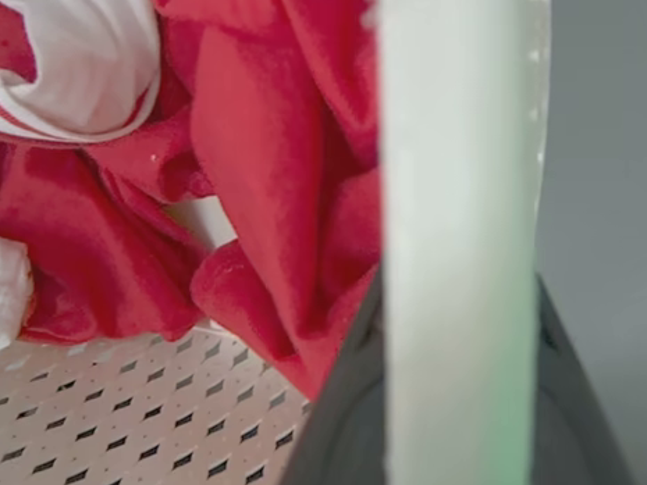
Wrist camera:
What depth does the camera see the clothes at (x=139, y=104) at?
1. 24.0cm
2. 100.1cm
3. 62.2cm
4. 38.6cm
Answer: 1
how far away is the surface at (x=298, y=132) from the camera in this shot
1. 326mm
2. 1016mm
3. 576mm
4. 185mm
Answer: 4
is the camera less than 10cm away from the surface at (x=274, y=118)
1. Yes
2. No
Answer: 2
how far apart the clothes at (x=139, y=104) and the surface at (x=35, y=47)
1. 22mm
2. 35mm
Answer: 2
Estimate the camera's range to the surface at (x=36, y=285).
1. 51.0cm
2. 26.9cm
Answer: 2
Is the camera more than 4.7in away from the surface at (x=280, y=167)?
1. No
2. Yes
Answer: 2
